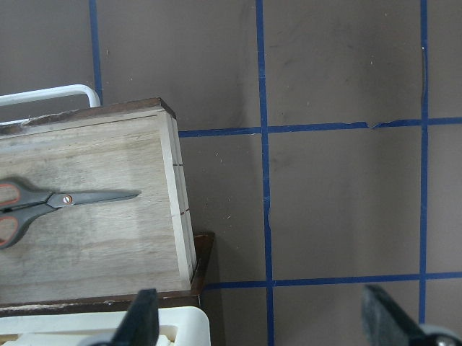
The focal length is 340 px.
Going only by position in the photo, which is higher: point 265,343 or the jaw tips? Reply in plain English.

In the photo, the jaw tips appear higher than point 265,343.

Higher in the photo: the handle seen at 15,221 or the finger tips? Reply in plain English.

In the photo, the handle seen at 15,221 appears higher than the finger tips.

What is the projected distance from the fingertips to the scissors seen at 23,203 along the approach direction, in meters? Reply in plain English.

The scissors seen at 23,203 lies ahead of the gripper tips, along the gripper axis, by 0.218 meters.

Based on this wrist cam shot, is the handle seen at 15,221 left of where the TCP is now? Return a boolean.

True

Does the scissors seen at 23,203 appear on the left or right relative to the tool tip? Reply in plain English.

With respect to the fingers, the scissors seen at 23,203 is located on the left.

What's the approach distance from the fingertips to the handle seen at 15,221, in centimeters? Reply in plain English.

In the pointing direction, the distance still to close between the jaws and the handle seen at 15,221 is 22.1 centimeters.

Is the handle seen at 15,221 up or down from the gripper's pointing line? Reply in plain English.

For pointing at the handle seen at 15,221, the required vertical shift in the gripper's frame is down.

